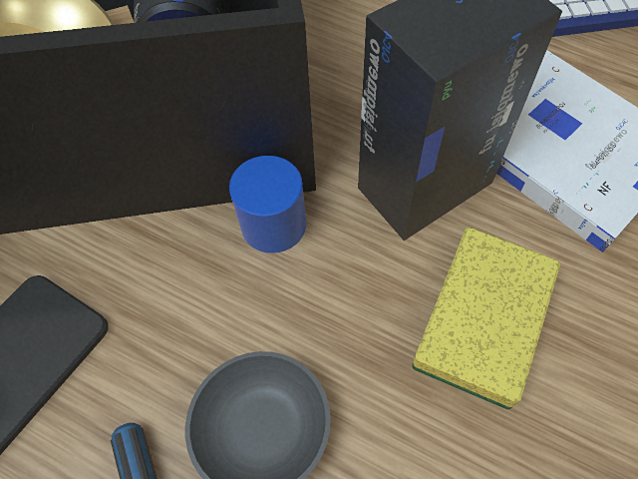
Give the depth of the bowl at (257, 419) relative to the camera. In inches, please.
15.1 inches

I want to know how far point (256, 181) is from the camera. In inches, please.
16.1 inches

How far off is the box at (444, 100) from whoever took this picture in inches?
12.4 inches

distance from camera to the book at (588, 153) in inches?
17.9 inches

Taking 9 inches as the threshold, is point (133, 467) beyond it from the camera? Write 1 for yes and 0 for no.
1

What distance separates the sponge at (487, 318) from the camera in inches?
15.3 inches

